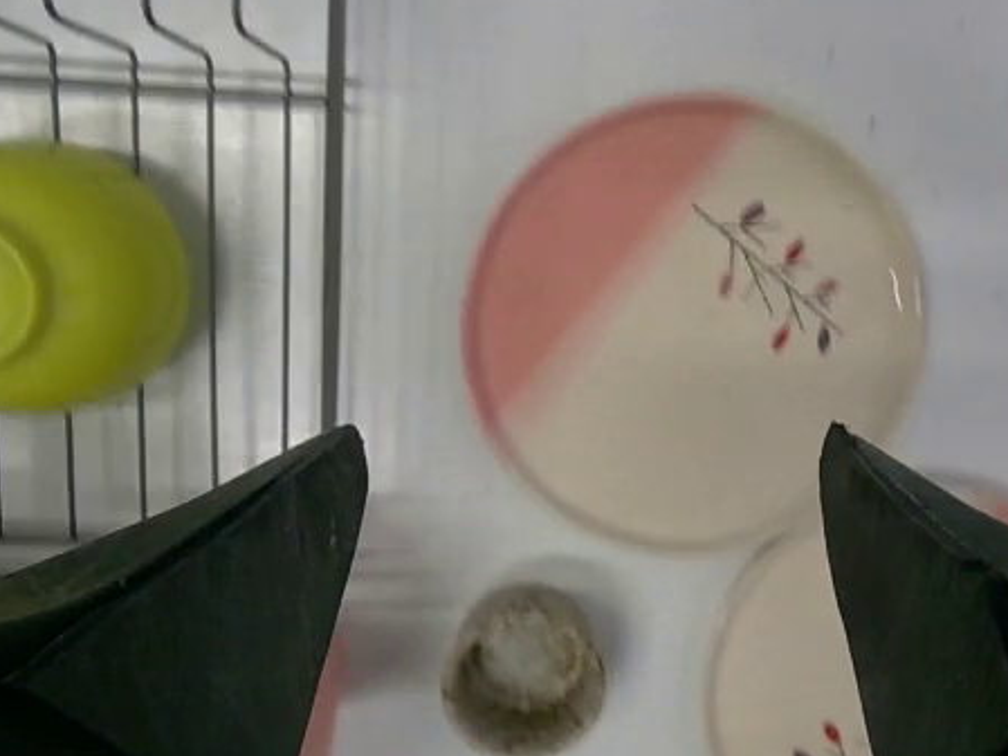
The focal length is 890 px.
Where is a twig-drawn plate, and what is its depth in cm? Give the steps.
Location: (694, 292)
Edges: (517, 468), (863, 168)
Size in pixels = √((863 − 517)² + (468 − 168)²) = 458 px
Actual size ≈ 21.0 cm
Depth = focal length × actual size ÷ size in pixels = 890 × 21.0 ÷ 458 = 40.8 cm
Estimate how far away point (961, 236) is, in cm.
41.7
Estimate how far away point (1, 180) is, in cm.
30.8
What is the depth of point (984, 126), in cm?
41.1
